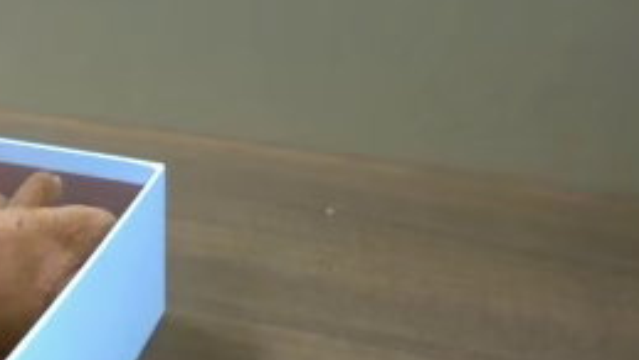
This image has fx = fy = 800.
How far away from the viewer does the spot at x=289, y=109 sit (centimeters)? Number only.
63.5
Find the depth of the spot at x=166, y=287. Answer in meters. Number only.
0.458
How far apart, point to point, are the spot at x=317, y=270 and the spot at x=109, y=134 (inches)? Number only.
9.6
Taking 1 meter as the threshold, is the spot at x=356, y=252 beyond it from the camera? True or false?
false
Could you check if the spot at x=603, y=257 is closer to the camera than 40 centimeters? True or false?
false
